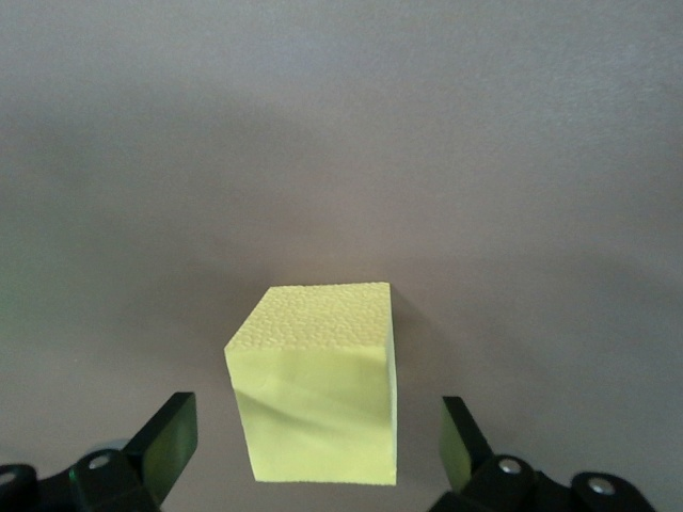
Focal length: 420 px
**Question:** How much more distant from the viewpoint is the point at column 66, row 430 than the point at column 593, row 96 (centimeters)? Use a full sentence.
**Answer:** Seen from the camera, the point at column 66, row 430 lies further off than the point at column 593, row 96 by about 9.2cm.

**Question:** Identify the one closer to the camera: the point at column 582, row 361 or the point at column 98, row 494. Use a full sentence.
**Answer:** The point at column 582, row 361 and the point at column 98, row 494 differ in depth, and the closer of them is the point at column 98, row 494.

**Question:** For the log: distance between the point at column 465, row 353 and the point at column 66, row 430 (centimeters)? Use a full sentence.
**Answer:** Measured in 3D, the distance from the point at column 465, row 353 to the point at column 66, row 430 is 24.4cm.

**Question:** I'd like the distance from the camera to the point at column 3, row 284. Use centimeters. Use a full sentence.
**Answer:** The point at column 3, row 284 appears at a camera distance of 22.4cm.

**Question:** If you measured straight from the point at column 582, row 361 to the point at column 3, row 284 with a ruler, what would you get (centimeters)? Use a full sentence.
**Answer:** Going straight from the point at column 582, row 361 to the point at column 3, row 284 covers 30.3cm.

**Question:** depth from camera for the point at column 303, row 269
Use centimeters. Use a full sentence.
**Answer:** From the look of it, the point at column 303, row 269 is 19.9cm from the camera.

**Question:** Is the point at column 465, row 353 less than 40cm from the camera?
**Answer:** yes

**Question:** Say how far the point at column 593, row 96 is from the point at column 98, row 494. Use centimeters. Use a full sentence.
**Answer:** The distance separating the point at column 593, row 96 and the point at column 98, row 494 is roughly 20.3cm.

